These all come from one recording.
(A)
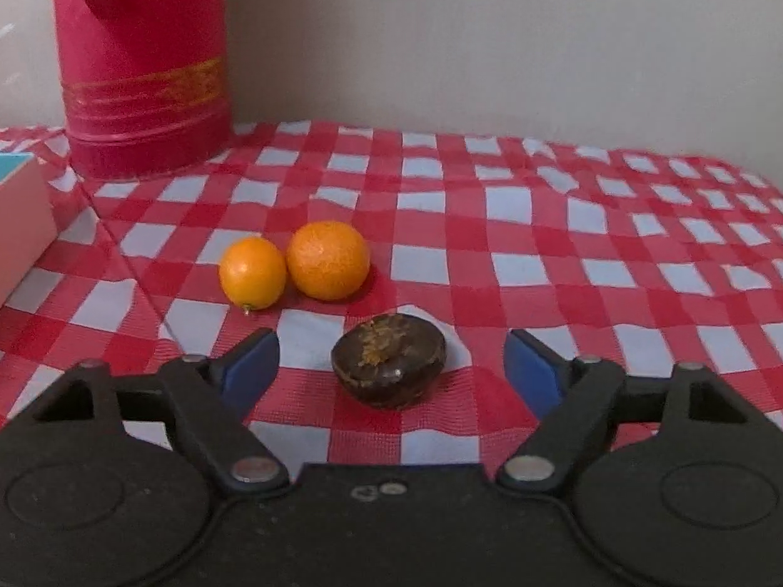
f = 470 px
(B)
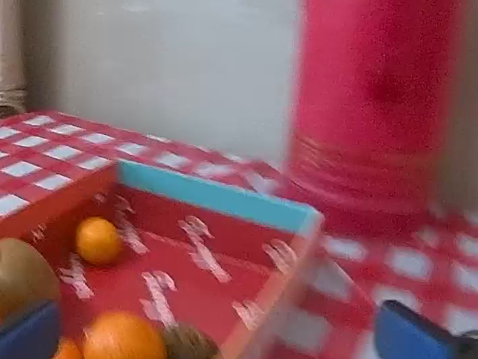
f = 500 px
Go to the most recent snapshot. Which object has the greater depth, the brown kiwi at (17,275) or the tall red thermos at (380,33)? the tall red thermos
